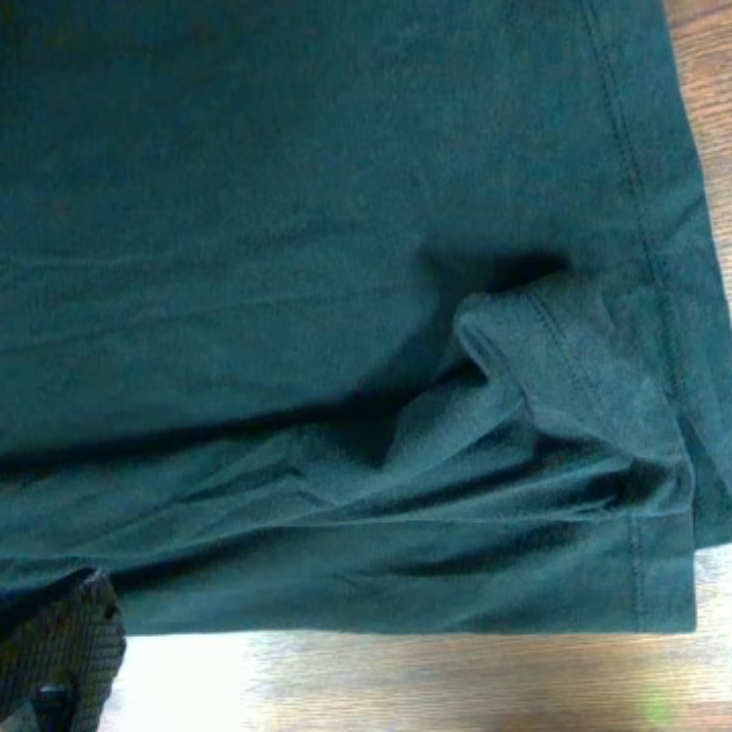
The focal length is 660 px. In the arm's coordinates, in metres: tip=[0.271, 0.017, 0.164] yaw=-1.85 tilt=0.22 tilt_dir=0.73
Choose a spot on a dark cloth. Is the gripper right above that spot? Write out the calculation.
Dark cloth: pixel (257, 314)
Where the gripper would land: (510, 339)
Offset right in the picture ≈ -0.109 m
Offset up in the picture ≈ -0.003 m
Picture right, in the arm's axes = (cos(yaw), sin(yaw)) = (cos(-1.85), sin(-1.85)) = (-0.276, -0.961)
Picture up, in the arm's axes = (-sin(yaw), cos(yaw)) = (0.961, -0.276)
Move = offset right × picture right + offset up × picture up = -0.109 × (-0.276, -0.961) + (-0.003) × (0.961, -0.276) = (0.027, 0.106) m
Goal = tip + move = (0.271, 0.017) + (0.027, 0.106) = (0.298, 0.123) m
Length of the move = √(0.027² + 0.106²) = 0.109 m
Lined up (within 0.02 m)? 0.109 ≥ 0.02, so no
